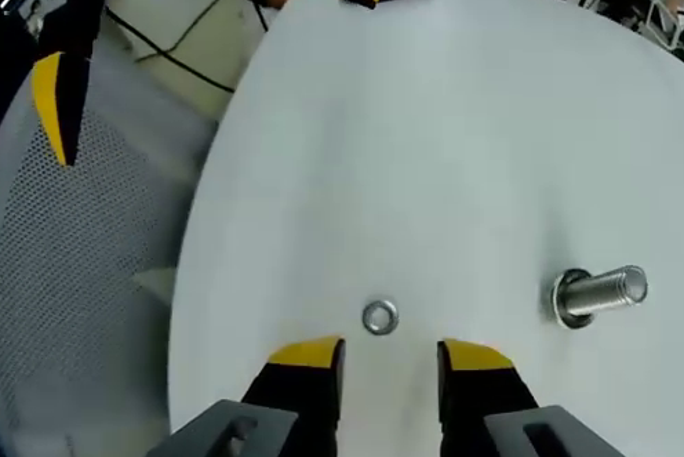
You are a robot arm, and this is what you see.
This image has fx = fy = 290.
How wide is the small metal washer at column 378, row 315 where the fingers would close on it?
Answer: 0.018 metres
